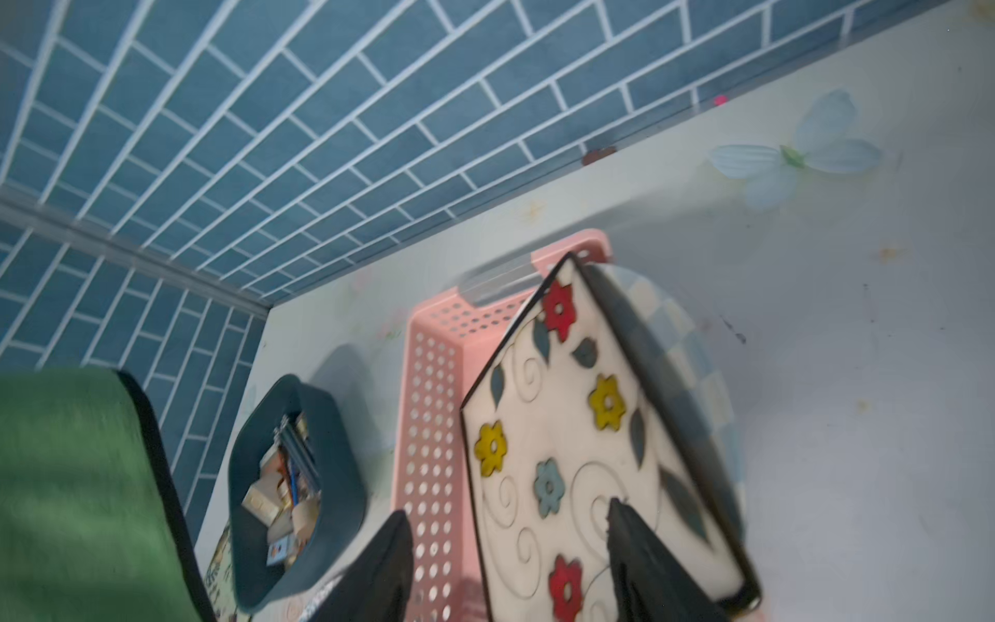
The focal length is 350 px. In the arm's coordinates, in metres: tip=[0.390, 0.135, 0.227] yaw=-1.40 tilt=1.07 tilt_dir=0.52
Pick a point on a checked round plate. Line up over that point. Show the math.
Checked round plate: pixel (694, 345)
Spot straight below the gripper: (661, 526)
Error right in the picture ≈ 0.054 m
Error up in the picture ≈ 0.078 m
Picture right, in the arm's axes = (cos(yaw), sin(yaw)) = (cos(-1.40), sin(-1.40)) = (0.170, -0.985)
Picture up, in the arm's axes = (-sin(yaw), cos(yaw)) = (0.985, 0.170)
Move = error right · picture right + error up · picture up = 0.054 · (0.170, -0.985) + 0.078 · (0.985, 0.170) = (0.086, -0.040) m
New position = tip + move = (0.390, 0.135) + (0.086, -0.040) = (0.476, 0.095) m
Distance to move = √(0.086² + (-0.040)²) = 0.095 m
Lined up already (within 0.02 m)? 0.095 ≥ 0.02, so no
